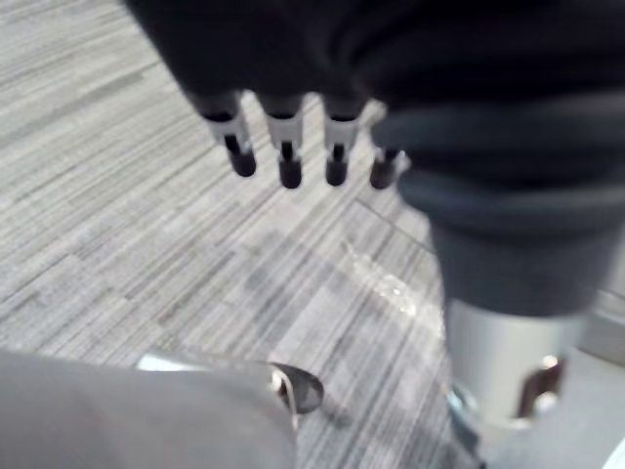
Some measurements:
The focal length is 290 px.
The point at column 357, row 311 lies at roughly 56.6 cm from the camera.
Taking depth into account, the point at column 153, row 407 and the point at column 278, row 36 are 14.4 cm apart.
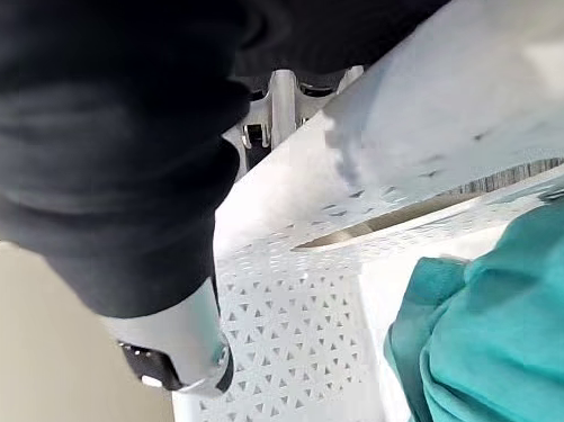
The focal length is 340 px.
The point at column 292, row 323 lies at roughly 25.4 cm from the camera.
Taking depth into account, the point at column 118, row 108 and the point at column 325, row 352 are 25.8 cm apart.
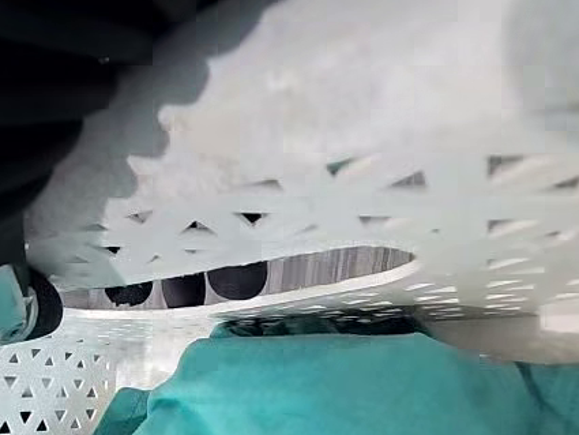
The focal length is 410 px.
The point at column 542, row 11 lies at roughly 4.7 cm from the camera.
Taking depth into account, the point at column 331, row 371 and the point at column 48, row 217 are 11.0 cm apart.
